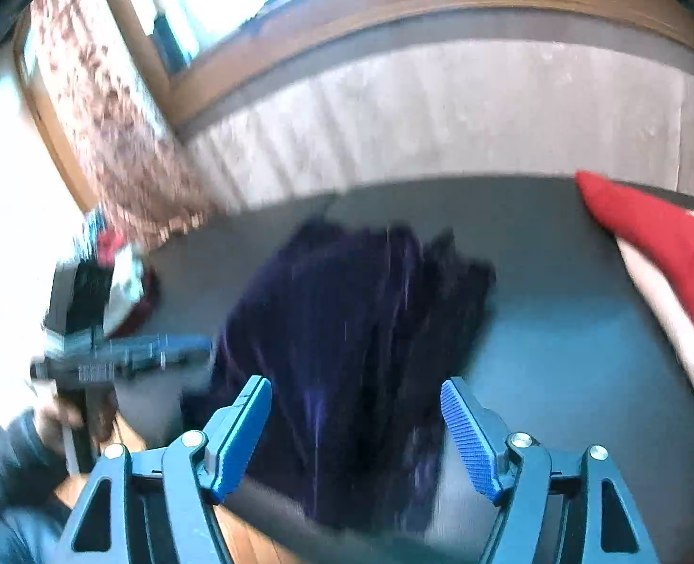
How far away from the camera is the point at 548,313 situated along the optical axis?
0.231 metres

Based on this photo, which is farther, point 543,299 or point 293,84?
point 293,84

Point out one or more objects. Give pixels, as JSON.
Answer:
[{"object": "purple garment", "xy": [354, 339]}]

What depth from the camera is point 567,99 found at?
33.0 cm

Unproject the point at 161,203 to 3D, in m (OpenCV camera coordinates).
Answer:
(-0.573, -0.250, 0.754)

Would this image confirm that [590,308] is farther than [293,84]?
No

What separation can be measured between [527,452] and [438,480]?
0.476ft

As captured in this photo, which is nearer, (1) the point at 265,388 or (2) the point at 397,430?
(1) the point at 265,388

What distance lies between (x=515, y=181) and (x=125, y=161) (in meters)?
0.971

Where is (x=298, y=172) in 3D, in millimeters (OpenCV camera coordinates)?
(-116, -261, 659)

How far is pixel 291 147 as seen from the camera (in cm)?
61.5

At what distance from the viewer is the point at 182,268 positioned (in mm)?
638

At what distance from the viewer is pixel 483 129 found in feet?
1.464

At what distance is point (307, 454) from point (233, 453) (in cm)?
16.0

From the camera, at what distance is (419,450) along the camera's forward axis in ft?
0.620

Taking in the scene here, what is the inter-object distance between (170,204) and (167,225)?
0.099m

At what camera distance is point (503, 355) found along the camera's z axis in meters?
0.222

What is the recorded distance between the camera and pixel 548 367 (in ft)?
0.642
